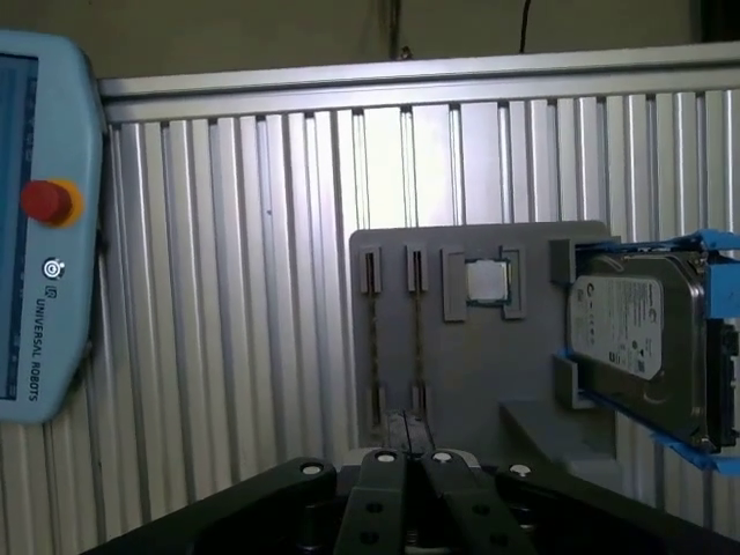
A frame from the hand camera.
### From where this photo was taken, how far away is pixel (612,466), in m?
The camera is 0.235 meters from pixel (612,466).

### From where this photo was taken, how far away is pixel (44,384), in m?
The camera is 0.347 meters from pixel (44,384).

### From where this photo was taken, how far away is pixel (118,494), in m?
The camera is 0.384 meters from pixel (118,494).

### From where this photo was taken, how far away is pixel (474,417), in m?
The camera is 0.371 meters from pixel (474,417).

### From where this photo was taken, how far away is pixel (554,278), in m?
The camera is 0.355 meters from pixel (554,278).

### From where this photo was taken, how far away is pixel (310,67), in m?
The camera is 0.367 meters from pixel (310,67).

